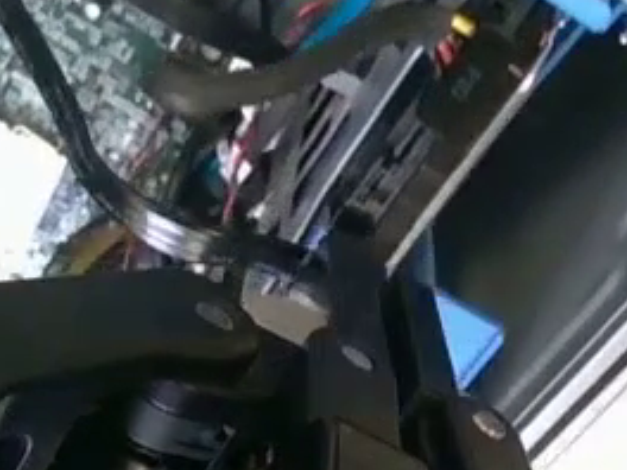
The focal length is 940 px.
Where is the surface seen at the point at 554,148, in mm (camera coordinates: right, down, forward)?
(72, -26, 285)

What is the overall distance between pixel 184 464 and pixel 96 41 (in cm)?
25.0

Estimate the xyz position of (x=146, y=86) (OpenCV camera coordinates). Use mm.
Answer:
(-59, -51, 339)

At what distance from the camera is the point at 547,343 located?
9.09 inches

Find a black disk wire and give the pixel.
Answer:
(53,77)

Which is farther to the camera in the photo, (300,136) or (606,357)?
(300,136)

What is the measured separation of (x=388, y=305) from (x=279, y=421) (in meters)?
0.05

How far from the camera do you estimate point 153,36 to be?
33.0 cm

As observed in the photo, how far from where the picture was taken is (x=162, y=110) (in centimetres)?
34.1

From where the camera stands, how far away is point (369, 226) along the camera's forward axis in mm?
213

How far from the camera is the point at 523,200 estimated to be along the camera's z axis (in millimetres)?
285

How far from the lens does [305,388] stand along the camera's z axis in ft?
0.36

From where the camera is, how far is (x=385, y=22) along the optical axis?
0.18 meters

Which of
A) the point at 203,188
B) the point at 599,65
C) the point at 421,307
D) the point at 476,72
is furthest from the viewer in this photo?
the point at 203,188

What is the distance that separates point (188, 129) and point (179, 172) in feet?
0.05

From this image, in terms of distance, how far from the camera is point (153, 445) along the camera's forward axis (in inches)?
4.22

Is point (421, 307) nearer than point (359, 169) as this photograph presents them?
Yes

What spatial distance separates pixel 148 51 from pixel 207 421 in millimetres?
245
